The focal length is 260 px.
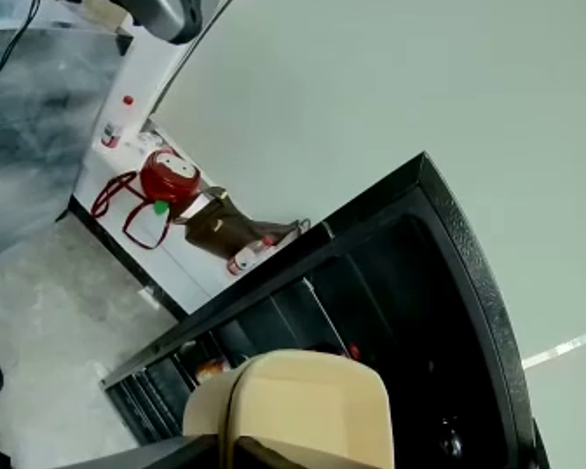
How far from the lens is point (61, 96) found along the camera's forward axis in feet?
1.750

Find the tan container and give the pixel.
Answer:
(304, 412)

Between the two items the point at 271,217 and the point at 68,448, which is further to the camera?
the point at 271,217

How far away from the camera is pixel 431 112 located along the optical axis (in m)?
0.808

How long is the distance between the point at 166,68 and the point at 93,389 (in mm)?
1186

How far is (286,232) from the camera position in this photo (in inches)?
37.21

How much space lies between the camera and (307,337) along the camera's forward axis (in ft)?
1.879

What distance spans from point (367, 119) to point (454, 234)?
735mm

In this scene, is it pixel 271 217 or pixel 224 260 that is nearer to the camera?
pixel 224 260

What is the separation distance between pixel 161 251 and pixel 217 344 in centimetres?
62.5

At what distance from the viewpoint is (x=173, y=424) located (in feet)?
2.193

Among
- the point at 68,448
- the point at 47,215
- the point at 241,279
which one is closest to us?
the point at 241,279

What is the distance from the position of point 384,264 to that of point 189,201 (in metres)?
0.661

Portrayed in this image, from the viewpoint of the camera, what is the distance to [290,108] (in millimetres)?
891

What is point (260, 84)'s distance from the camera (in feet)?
2.865

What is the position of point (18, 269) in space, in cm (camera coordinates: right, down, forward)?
(-100.8, 5.7, 65.7)

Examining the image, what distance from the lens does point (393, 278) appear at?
0.500 metres

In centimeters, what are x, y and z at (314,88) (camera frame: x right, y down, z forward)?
(8.2, -46.6, 85.3)

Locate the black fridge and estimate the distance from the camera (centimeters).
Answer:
(435, 325), 46.2 centimeters
